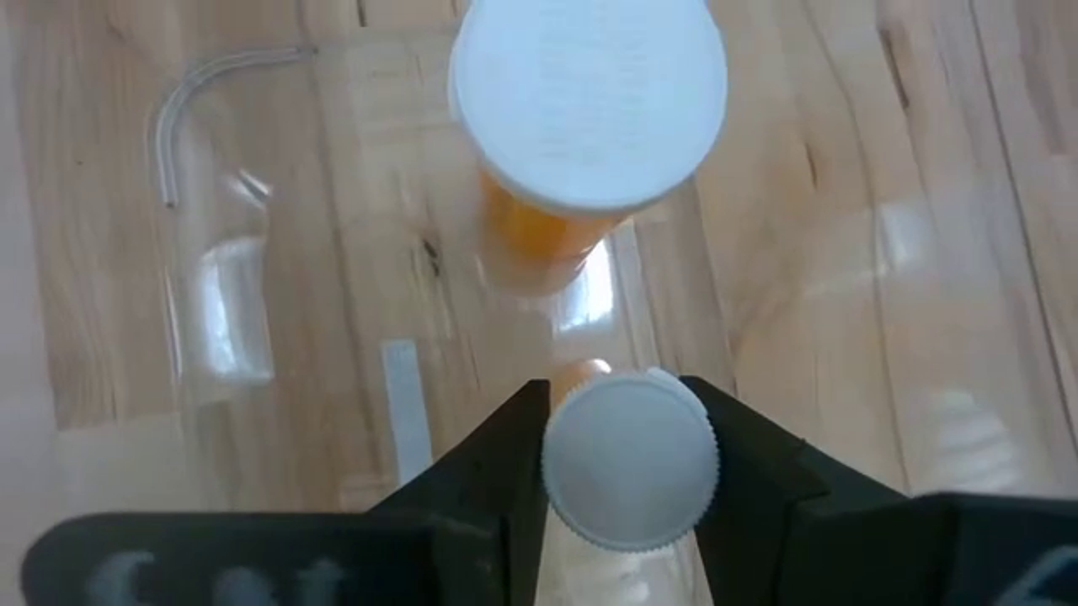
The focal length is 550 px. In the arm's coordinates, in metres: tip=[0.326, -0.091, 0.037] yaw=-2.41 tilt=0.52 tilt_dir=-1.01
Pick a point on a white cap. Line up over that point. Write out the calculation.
White cap: at (629, 458)
Where the gripper would land: (595, 398)
Offset right in the image ≈ 0.000 m
Offset up in the image ≈ -0.009 m
Image right, in the arm's axes = (cos(yaw), sin(yaw)) = (cos(-2.41), sin(-2.41)) = (-0.744, -0.668)
Image up, in the arm's axes = (-sin(yaw), cos(yaw)) = (0.668, -0.744)
Move = offset right · image right + offset up · image up = 0.000 · (-0.744, -0.668) + (-0.009) · (0.668, -0.744) = (-0.006, 0.007) m
New position = tip + move = (0.326, -0.091) + (-0.006, 0.007) = (0.320, -0.084) m
Distance to move = √((-0.006)² + 0.007²) = 0.009 m
Already lined up (within 0.02 m)? 0.009 < 0.02, so yes
